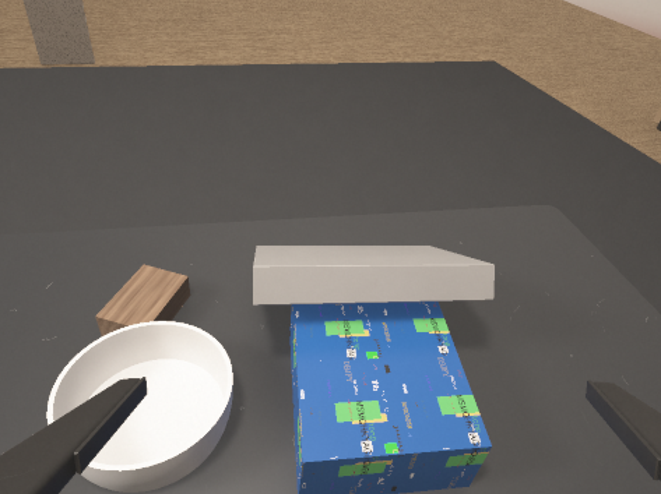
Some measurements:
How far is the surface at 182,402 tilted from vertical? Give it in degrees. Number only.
90
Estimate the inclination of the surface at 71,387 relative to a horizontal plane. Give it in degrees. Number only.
86
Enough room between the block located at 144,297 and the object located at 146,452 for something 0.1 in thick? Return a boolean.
true
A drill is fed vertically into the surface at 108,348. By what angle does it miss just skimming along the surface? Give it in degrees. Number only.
3
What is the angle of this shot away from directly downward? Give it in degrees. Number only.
50
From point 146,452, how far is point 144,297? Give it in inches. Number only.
3.8
